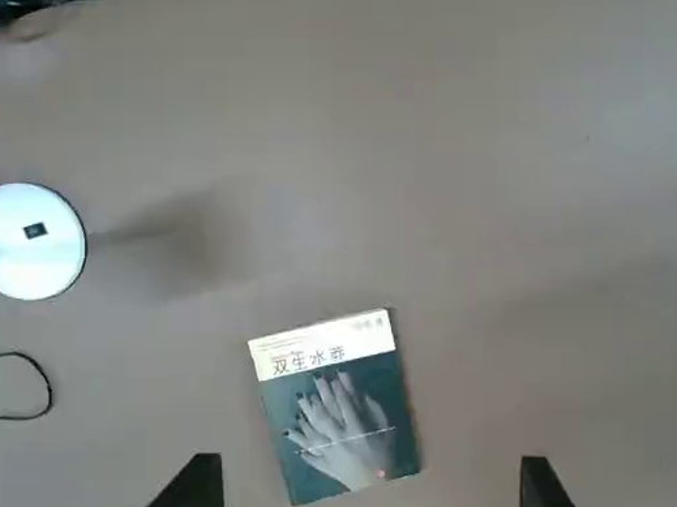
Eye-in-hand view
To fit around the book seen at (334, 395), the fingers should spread 17 cm.
